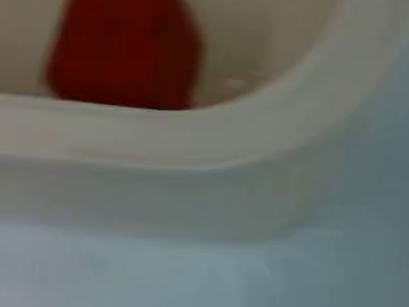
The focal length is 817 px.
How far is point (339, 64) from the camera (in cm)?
27.1
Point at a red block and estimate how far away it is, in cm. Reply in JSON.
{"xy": [127, 43], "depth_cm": 37.6}
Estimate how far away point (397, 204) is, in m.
0.405
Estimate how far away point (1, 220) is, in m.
0.401
